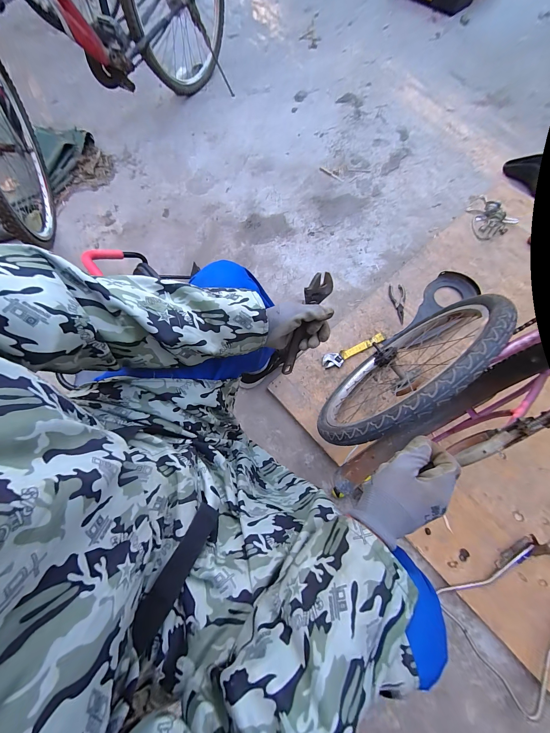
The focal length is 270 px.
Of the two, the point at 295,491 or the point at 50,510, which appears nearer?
the point at 50,510

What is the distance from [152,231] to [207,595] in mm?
1247

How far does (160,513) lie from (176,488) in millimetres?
45

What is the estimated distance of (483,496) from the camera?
2.463 feet

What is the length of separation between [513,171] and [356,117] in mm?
743

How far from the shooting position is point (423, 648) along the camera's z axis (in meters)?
0.287

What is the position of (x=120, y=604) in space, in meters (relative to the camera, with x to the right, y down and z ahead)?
(-0.114, 0.176, 0.197)

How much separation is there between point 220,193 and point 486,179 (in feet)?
3.700

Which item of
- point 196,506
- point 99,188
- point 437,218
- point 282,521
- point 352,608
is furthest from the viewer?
point 99,188

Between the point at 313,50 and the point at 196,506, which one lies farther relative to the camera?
the point at 313,50

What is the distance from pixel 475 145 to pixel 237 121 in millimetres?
1133

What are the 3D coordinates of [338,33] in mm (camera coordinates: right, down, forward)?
(361, -1875, 1503)

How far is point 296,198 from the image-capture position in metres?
1.146

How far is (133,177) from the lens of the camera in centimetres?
122.6

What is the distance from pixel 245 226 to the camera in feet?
3.664

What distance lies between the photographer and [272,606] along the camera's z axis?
0.277 metres

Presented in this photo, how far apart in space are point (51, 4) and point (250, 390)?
1319 mm

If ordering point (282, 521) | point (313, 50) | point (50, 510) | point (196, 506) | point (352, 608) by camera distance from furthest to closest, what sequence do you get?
1. point (313, 50)
2. point (282, 521)
3. point (196, 506)
4. point (352, 608)
5. point (50, 510)

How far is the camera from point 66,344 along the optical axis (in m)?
0.269

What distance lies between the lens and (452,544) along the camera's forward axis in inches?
27.89

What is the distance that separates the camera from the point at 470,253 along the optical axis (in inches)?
39.19

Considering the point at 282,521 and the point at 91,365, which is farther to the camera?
the point at 282,521

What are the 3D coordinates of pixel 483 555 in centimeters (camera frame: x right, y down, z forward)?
(53.7, 48.9, 68.8)
